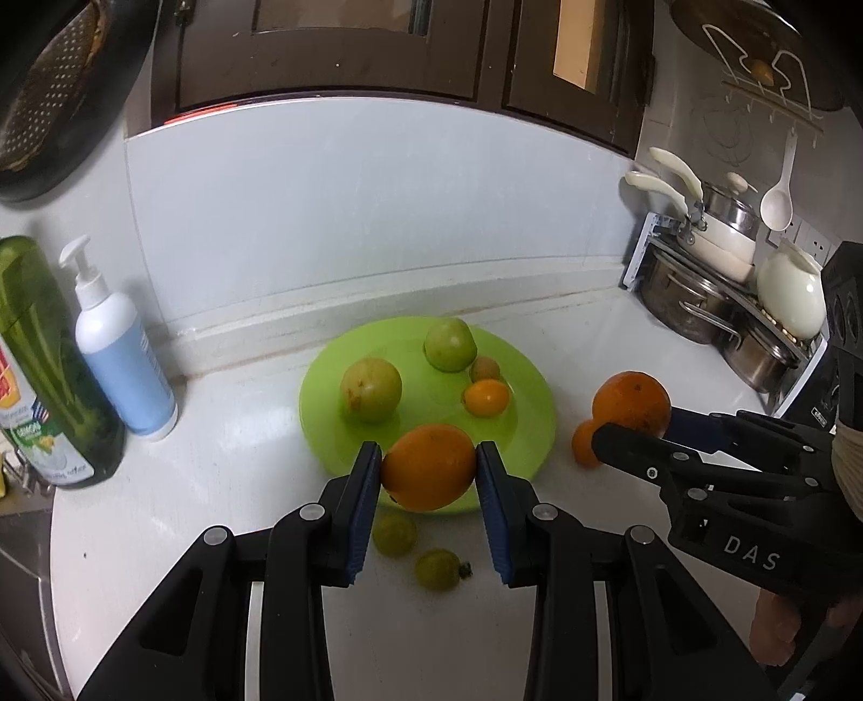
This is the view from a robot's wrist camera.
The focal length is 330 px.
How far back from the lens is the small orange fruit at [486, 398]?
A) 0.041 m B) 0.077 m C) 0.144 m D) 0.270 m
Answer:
D
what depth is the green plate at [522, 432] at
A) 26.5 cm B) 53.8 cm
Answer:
A
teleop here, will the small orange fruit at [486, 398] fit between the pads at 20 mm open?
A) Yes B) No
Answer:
B
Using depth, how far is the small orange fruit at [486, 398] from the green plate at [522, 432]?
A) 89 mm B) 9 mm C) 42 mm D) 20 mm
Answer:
C
